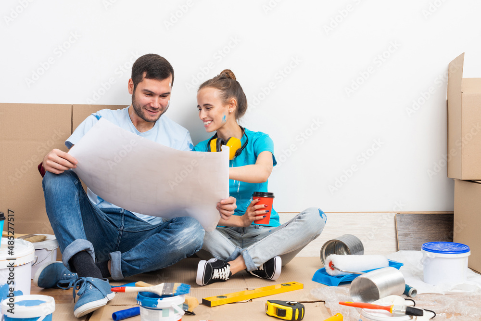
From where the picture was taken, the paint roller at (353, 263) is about 1.9 meters away.
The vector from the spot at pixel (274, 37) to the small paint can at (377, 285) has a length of 1.2 meters.
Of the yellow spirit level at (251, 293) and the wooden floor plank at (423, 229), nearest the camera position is the yellow spirit level.
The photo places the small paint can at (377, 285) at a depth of 1.6 meters.
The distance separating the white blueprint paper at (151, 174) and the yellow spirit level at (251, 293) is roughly 0.5 meters.
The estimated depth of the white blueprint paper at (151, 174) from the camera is 1.7 meters.
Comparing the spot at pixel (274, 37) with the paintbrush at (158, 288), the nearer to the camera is the paintbrush at (158, 288).
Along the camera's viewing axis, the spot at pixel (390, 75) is 2.4 meters out.
